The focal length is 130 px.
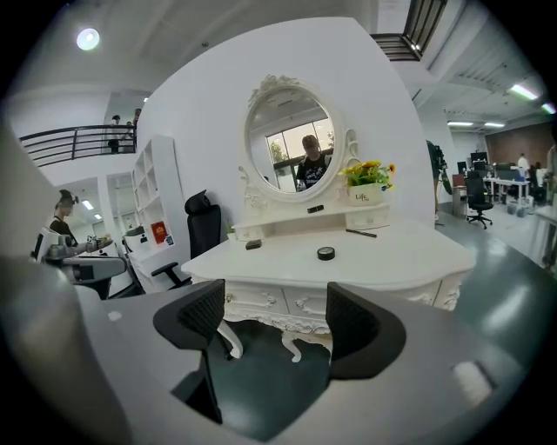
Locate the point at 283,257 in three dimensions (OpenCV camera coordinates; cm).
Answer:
(2.0, 12.5, 41.7)

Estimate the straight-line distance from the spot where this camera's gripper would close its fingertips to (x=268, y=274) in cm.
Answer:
26.0

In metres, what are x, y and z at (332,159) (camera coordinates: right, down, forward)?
(0.246, -0.269, 0.532)

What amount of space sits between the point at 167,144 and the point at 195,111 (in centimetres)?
50.9

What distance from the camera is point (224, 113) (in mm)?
729

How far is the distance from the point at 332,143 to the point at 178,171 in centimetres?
144.0

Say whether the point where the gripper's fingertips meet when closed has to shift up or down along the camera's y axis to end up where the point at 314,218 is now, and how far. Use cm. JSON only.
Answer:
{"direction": "up", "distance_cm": 5.7}

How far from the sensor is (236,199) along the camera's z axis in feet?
2.915

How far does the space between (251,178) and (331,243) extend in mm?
533

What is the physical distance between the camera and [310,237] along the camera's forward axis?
0.524 metres

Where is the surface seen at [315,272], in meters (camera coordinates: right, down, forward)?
(0.094, 0.130, 0.302)

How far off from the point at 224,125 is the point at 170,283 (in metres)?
1.397

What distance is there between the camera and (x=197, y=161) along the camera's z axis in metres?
0.978

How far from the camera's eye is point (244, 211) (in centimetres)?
78.7

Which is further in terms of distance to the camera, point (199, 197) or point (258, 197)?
point (199, 197)

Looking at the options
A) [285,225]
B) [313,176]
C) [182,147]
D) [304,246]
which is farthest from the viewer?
[182,147]

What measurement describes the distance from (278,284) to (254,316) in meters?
0.212

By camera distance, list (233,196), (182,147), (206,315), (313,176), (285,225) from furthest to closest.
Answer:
(182,147) → (233,196) → (285,225) → (313,176) → (206,315)

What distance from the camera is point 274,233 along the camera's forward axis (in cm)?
69.6

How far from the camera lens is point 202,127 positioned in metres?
0.856

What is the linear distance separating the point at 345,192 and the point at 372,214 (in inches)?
6.57

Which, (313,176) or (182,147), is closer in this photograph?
(313,176)

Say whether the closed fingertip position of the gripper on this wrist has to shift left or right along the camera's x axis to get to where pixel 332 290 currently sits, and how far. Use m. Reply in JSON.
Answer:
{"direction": "right", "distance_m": 0.042}

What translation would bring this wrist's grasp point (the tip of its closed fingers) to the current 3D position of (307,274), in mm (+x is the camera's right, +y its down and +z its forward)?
(82, 82, 197)

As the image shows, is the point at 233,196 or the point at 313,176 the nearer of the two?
the point at 313,176

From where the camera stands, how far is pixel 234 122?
714mm

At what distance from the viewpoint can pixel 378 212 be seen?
0.412m
